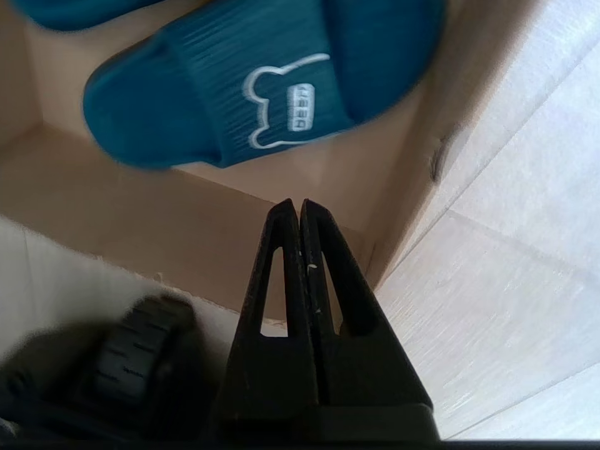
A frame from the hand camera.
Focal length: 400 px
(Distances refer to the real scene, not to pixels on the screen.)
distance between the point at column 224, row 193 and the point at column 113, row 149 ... 10 centimeters
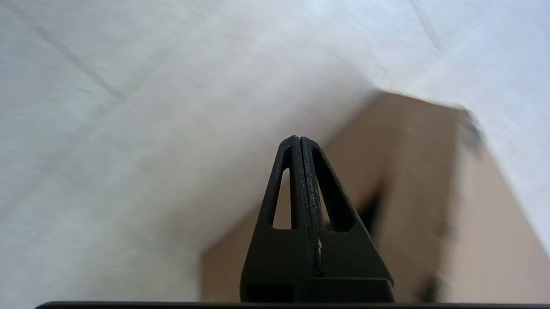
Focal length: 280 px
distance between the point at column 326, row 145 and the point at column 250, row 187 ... 11 centimeters
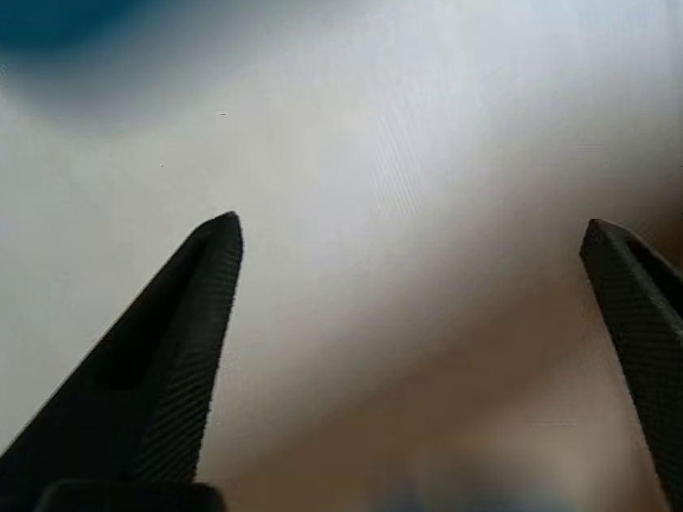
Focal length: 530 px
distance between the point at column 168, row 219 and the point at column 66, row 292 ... 8 centimeters
